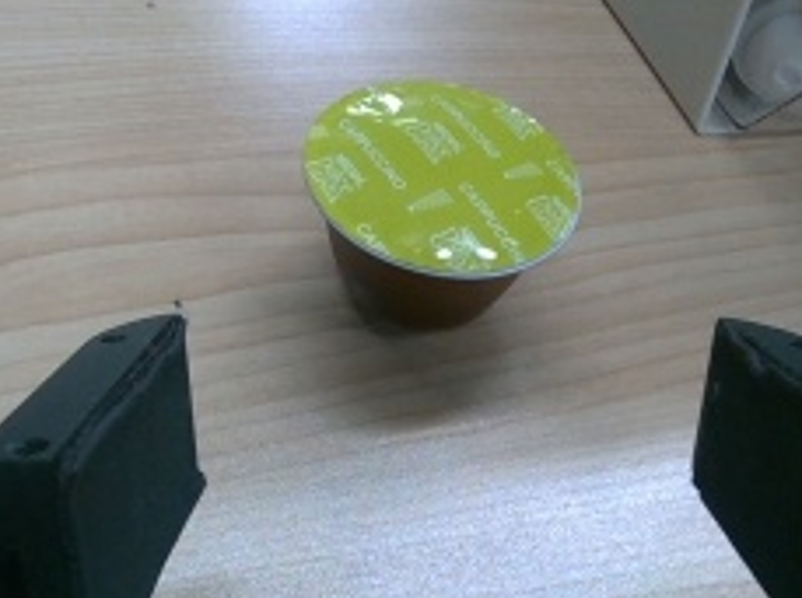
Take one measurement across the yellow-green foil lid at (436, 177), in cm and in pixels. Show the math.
Physical span: about 5.2 cm
Opposite edges: (308, 156), (580, 202)
Apparent span = sqrt((580 - 308)^2 + (202 - 156)^2) = 276 px
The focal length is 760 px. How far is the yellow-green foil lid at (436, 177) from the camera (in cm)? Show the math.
Depth = focal length * physical span / apparent span = 760 * 5.2 / 276 = 14.3 cm
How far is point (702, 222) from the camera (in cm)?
20.2
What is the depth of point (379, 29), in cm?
22.9
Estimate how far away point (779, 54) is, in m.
0.204
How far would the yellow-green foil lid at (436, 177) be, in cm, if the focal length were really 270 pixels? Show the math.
Depth = focal length * physical span / apparent span = 270 * 5.2 / 276 = 5.1 cm
